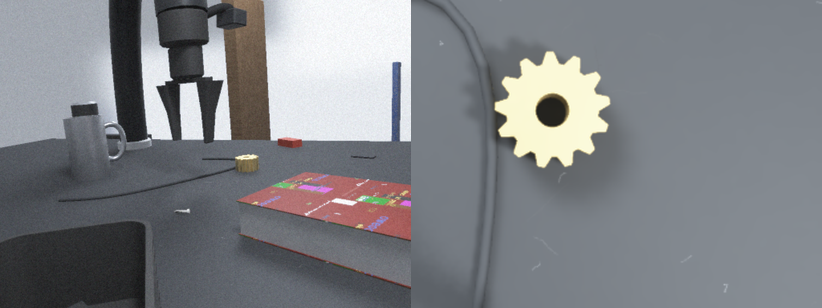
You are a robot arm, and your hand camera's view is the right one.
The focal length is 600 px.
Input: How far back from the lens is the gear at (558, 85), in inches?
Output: 8.1 inches
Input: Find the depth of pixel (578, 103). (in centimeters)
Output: 20.7 centimeters
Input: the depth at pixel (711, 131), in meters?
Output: 0.235 meters
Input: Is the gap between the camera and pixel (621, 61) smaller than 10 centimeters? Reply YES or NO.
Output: NO
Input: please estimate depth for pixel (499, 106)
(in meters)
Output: 0.203 meters
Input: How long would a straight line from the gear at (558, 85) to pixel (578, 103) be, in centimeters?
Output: 0.9 centimeters
